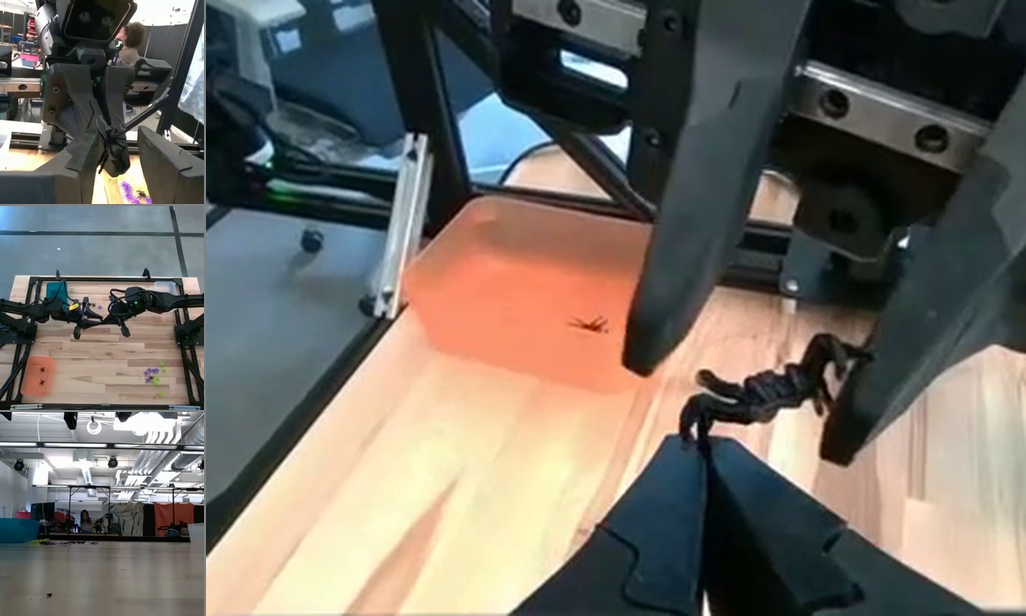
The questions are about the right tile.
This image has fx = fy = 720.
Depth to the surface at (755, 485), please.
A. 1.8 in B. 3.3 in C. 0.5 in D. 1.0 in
B. 3.3 in
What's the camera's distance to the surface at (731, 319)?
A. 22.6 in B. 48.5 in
A. 22.6 in
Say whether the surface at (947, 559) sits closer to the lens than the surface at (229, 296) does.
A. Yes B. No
A. Yes
